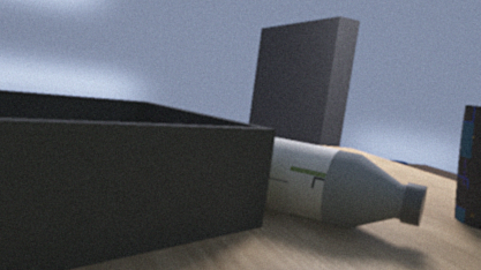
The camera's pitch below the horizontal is 6 deg.
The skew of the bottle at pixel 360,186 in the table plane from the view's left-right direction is 28 deg.
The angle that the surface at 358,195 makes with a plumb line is 5 deg.
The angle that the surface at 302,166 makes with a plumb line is 31 deg.
